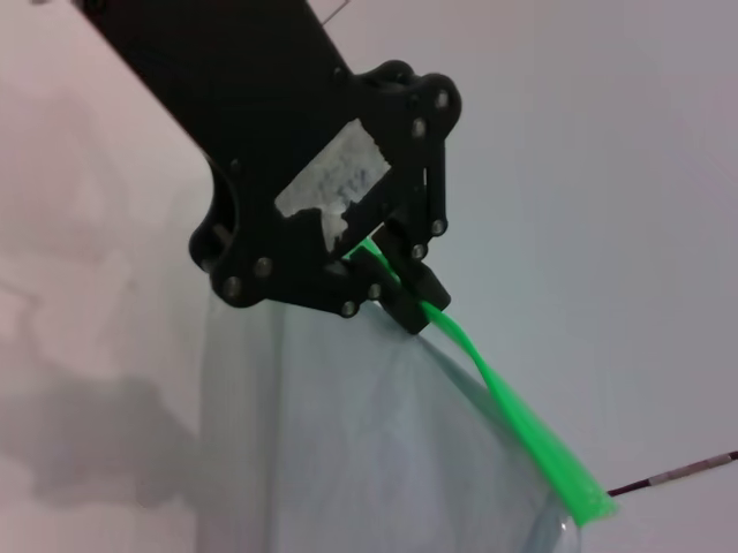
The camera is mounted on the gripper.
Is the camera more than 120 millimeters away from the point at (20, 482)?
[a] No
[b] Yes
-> [b]
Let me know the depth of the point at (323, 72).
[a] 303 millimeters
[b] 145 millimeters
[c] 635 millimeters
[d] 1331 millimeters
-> [b]
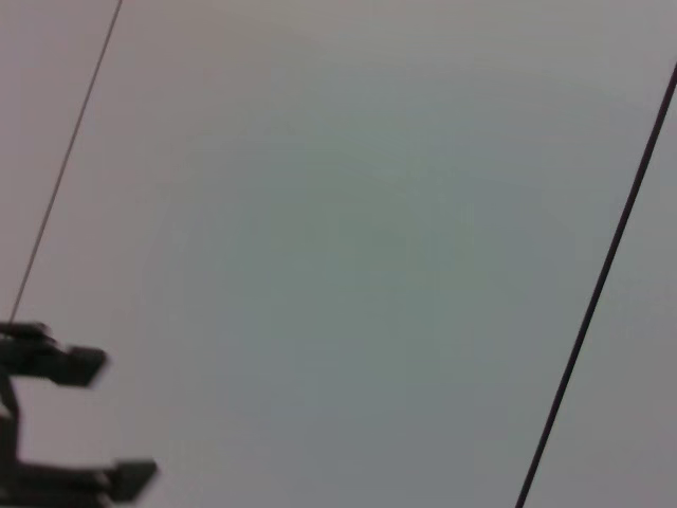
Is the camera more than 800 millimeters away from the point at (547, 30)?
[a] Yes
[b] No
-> [b]
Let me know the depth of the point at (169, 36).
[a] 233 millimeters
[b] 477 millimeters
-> [b]
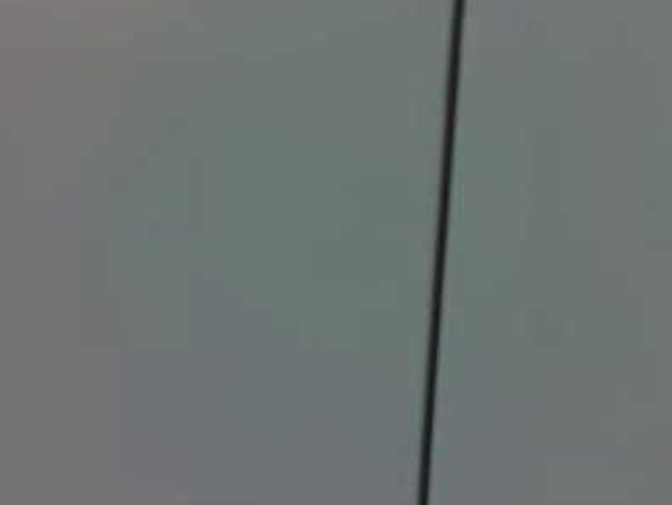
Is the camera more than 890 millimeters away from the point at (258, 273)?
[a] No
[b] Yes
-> [a]
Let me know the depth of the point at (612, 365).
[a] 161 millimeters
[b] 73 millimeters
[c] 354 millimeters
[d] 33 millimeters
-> [c]
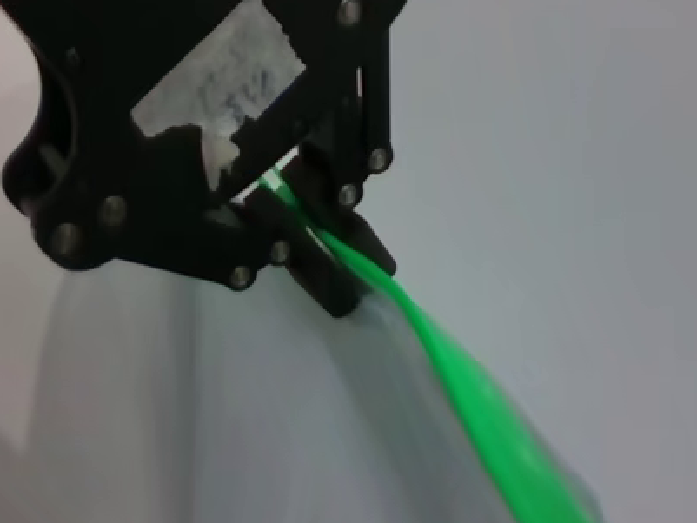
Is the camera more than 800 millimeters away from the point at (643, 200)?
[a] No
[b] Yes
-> [a]
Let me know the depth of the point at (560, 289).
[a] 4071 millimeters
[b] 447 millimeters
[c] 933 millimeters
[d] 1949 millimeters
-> [b]
